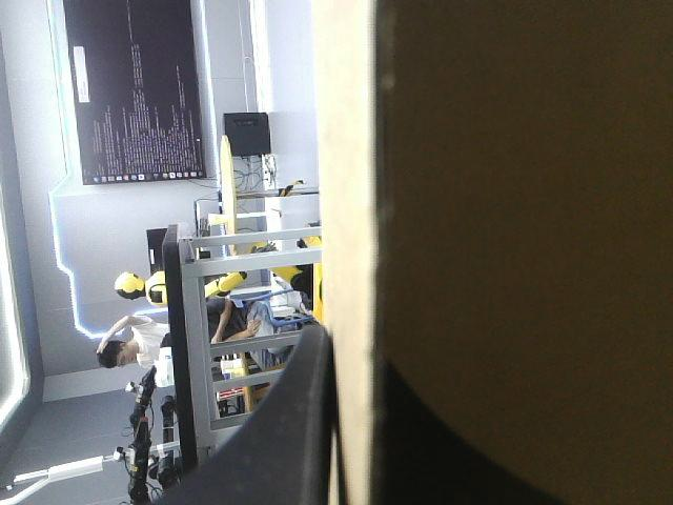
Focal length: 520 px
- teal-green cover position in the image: not found
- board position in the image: (505,210)
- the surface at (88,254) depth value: 4.2 m
